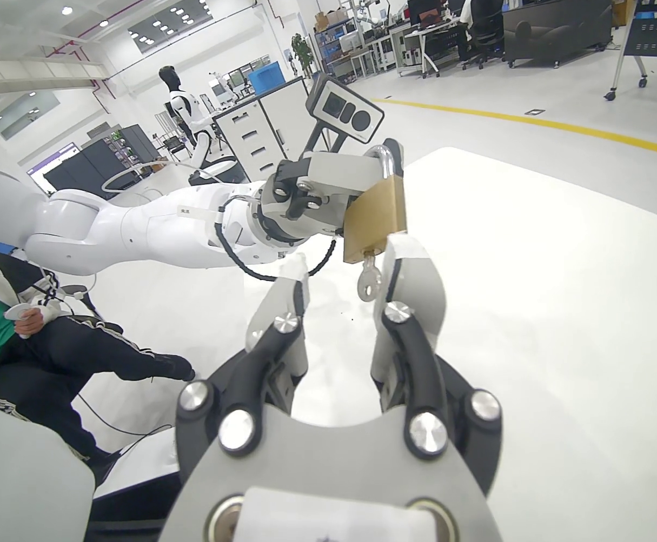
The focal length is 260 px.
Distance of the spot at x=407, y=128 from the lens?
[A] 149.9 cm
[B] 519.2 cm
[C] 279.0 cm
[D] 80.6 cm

[C]

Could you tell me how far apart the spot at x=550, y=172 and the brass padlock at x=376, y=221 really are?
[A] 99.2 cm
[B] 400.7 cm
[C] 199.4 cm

[C]

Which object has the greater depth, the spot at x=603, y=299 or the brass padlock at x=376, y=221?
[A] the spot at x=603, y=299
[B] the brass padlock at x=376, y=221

[A]

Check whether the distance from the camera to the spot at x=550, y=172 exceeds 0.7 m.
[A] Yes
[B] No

[A]

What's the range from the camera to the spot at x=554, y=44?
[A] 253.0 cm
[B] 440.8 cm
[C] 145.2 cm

[A]

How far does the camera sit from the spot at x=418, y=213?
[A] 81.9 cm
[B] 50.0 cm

[B]

